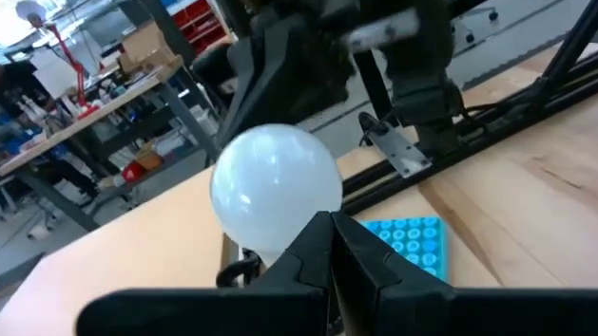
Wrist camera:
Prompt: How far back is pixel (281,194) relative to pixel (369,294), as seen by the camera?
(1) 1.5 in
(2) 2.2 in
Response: (2) 2.2 in

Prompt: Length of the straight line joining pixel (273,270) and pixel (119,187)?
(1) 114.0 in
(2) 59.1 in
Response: (1) 114.0 in

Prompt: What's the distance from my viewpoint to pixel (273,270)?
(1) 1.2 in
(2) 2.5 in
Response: (2) 2.5 in

